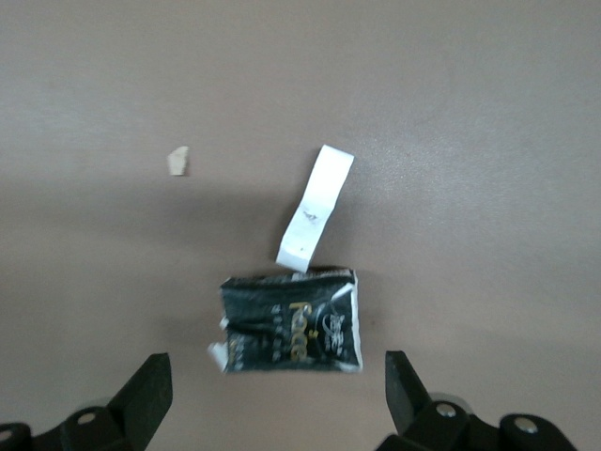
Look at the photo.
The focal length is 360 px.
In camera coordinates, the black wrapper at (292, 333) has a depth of 19.6 cm.
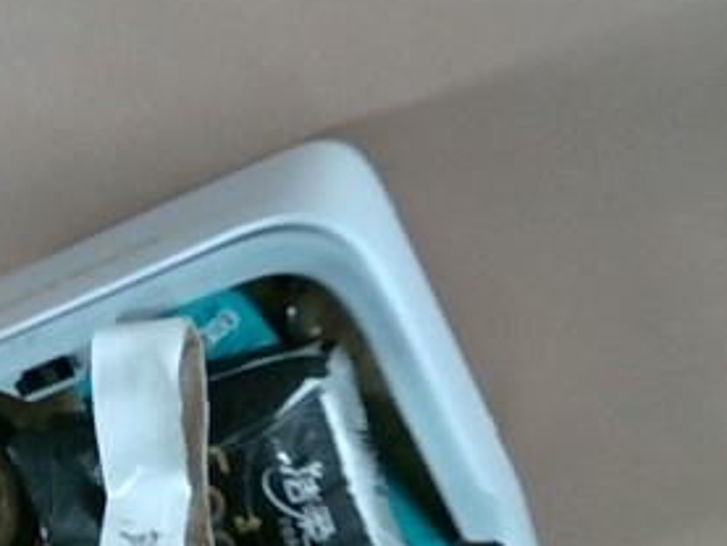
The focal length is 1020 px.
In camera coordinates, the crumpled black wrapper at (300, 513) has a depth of 22.7 cm.
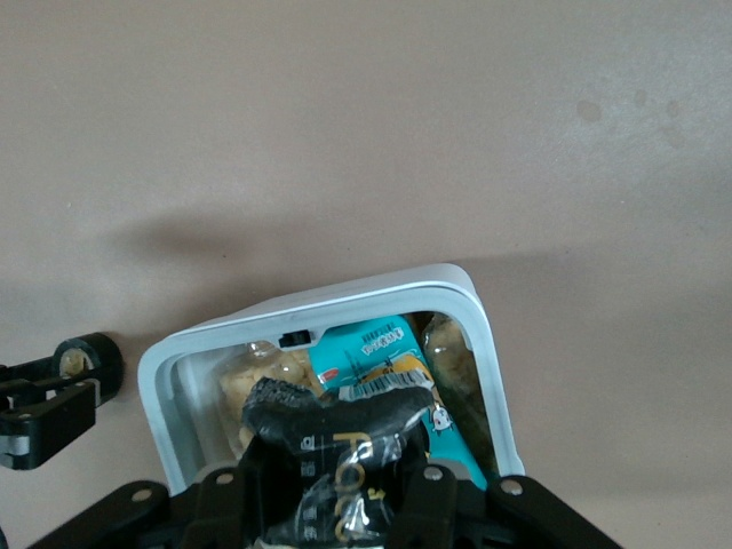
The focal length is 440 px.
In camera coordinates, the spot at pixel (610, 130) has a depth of 24.8 cm.
